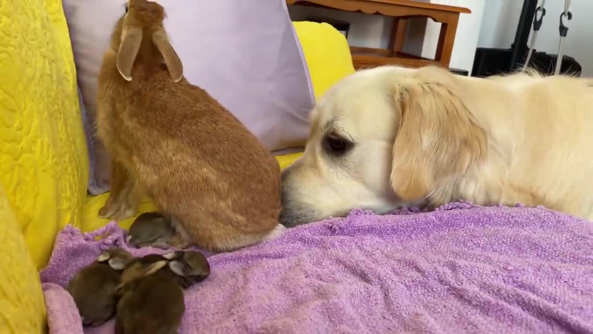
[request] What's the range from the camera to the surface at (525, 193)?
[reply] It's 949 millimeters away.
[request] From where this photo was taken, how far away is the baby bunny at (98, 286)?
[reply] It's about 693 millimeters away.
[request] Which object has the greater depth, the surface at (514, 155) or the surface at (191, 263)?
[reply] That would be the surface at (514, 155).
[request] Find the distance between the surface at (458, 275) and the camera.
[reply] Maybe 751 millimeters.
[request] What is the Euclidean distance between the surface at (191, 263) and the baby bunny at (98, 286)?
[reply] About 113 millimeters.
